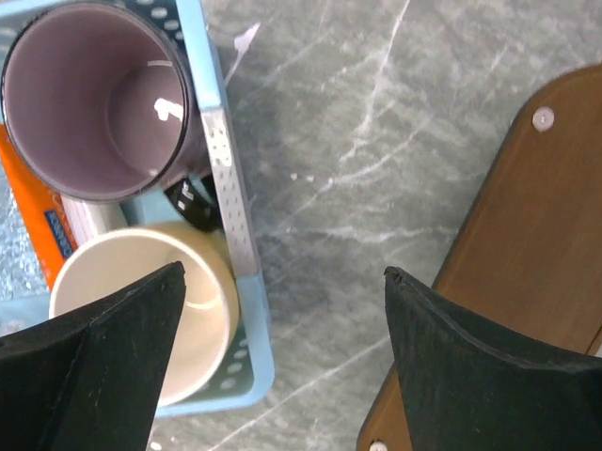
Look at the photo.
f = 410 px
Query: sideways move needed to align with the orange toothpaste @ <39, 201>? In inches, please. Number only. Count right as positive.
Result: -6.1
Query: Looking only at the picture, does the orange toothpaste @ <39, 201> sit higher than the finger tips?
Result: yes
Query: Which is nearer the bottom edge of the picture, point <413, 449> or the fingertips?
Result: point <413, 449>
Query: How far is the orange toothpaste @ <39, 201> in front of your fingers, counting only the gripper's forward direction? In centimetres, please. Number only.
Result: 9.0
